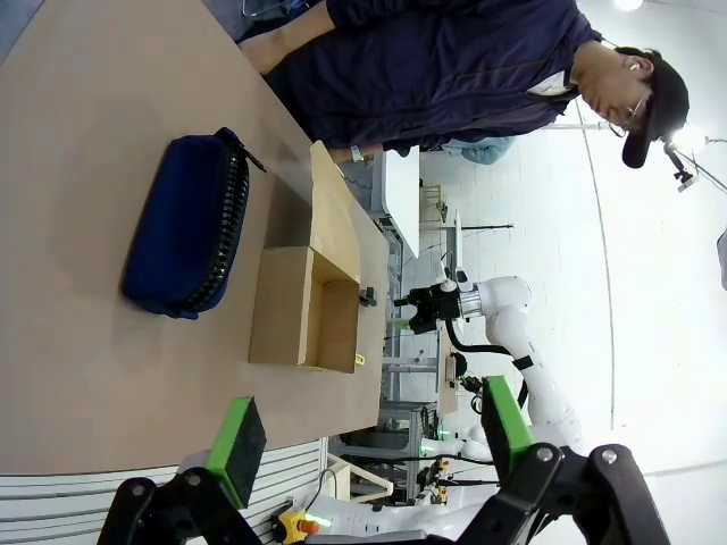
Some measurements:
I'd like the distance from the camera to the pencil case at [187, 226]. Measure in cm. 39.6 centimetres
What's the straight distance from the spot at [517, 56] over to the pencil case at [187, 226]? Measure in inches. 26.4 inches
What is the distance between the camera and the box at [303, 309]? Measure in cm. 59.3 centimetres
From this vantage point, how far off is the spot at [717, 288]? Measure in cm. 321.3 centimetres
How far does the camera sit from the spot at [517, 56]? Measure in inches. 26.7 inches
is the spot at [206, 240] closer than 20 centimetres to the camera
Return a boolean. false
